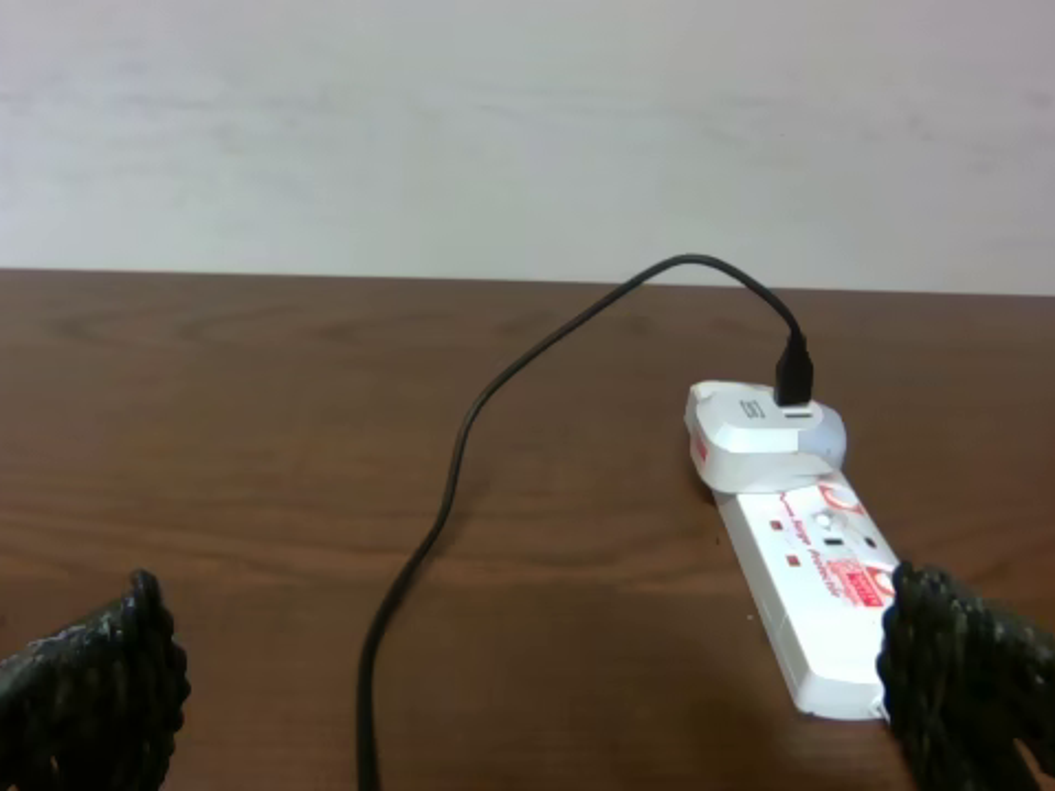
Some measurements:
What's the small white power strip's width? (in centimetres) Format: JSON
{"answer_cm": 6.4}
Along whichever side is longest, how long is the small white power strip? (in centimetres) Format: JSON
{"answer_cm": 15.6}
